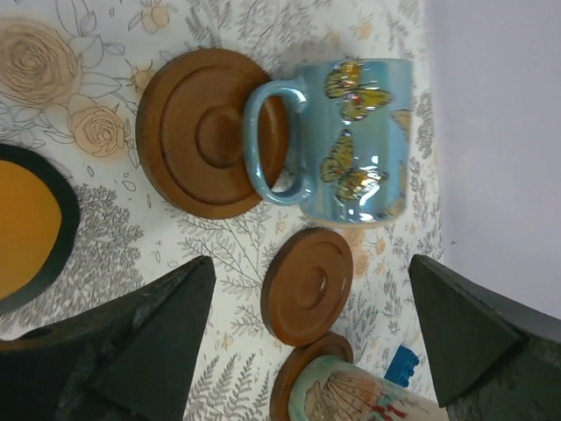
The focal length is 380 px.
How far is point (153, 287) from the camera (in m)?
0.106
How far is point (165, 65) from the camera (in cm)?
22.0
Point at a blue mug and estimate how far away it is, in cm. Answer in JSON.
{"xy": [349, 96], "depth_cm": 24.2}
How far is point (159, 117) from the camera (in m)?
0.217
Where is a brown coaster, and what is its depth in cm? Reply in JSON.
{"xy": [308, 280], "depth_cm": 34.1}
